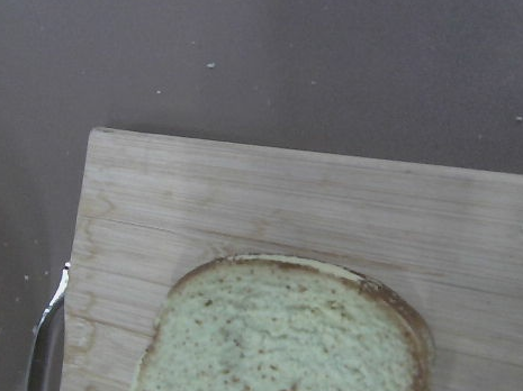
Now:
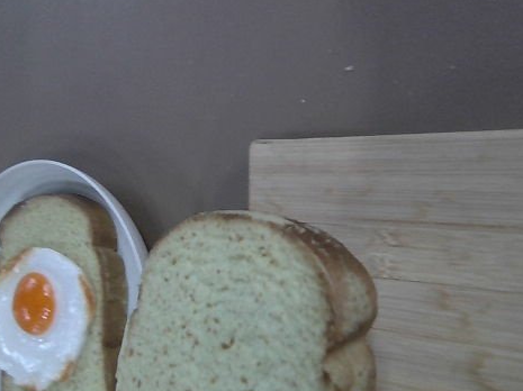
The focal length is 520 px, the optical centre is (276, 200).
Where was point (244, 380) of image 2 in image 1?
moved
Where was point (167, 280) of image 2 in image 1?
moved
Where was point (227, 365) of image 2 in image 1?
moved
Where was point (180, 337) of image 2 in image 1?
moved
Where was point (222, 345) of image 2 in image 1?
moved
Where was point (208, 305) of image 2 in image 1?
moved
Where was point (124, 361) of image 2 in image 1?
moved
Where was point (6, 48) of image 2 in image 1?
out of view
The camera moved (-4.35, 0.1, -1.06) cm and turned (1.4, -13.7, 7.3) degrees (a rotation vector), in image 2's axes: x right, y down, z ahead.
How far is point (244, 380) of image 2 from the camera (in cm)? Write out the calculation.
In image 1: it moved, so can't triangulate
Depth by eye ≈ 14.1 cm
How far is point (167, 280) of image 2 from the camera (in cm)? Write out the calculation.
In image 1: it moved, so can't triangulate
Depth by eye ≈ 16.3 cm
